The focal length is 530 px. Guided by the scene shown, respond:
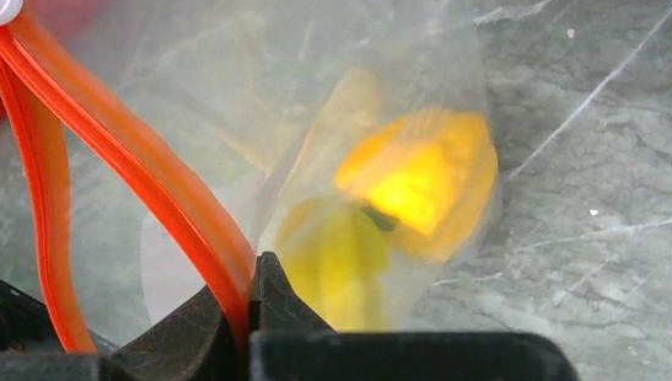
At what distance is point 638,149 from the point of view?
331 mm

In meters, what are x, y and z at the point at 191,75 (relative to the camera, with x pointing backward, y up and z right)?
(-0.410, 0.090, -0.115)

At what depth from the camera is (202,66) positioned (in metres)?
0.406

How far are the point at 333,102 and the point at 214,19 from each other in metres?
0.115

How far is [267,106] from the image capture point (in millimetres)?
394

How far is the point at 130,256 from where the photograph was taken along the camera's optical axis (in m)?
0.447

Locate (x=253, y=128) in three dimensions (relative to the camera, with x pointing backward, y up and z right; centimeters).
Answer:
(-39.9, 4.7, -6.3)

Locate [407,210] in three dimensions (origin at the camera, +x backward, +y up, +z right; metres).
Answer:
(-0.274, -0.010, 0.035)

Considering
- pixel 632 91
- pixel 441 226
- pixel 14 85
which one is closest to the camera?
pixel 14 85

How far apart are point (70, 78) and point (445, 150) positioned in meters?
0.231

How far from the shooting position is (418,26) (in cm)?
35.8

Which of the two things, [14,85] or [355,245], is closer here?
[14,85]

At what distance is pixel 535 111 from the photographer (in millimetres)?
344

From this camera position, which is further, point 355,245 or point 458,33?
point 458,33

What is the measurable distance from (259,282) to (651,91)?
0.298 m

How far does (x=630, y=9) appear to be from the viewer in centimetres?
32.4

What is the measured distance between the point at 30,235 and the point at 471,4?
16.95 inches

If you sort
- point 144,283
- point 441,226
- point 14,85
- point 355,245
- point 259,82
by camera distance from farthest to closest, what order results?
point 144,283, point 259,82, point 441,226, point 355,245, point 14,85

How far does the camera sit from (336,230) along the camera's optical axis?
0.896ft

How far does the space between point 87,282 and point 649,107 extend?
0.449 meters

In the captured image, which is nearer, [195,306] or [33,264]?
[195,306]

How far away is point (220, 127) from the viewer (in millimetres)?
407

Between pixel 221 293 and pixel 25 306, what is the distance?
486 millimetres
